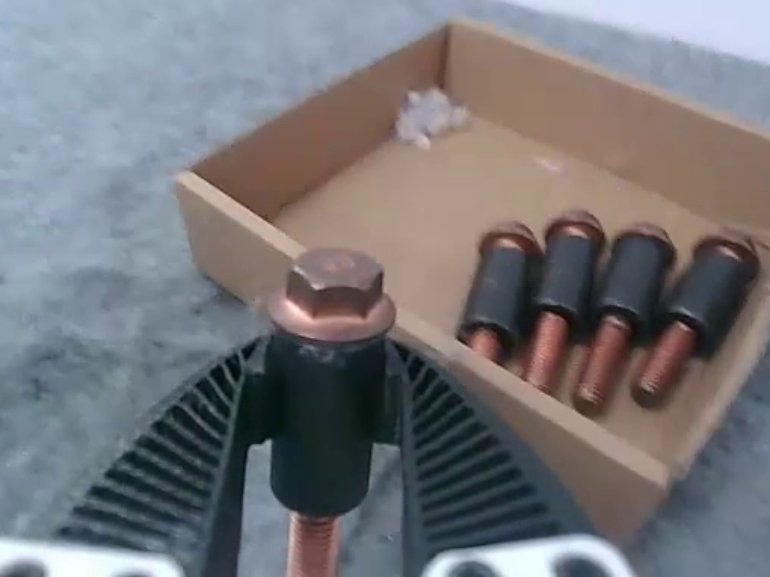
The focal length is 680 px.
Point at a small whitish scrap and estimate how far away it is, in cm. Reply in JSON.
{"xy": [431, 115], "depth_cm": 31.3}
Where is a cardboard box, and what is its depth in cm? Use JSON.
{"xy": [565, 135], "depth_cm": 30.0}
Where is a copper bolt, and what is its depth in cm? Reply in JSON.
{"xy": [313, 535], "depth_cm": 13.0}
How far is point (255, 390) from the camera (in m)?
0.113
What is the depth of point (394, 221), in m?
0.271
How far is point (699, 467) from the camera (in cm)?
19.2
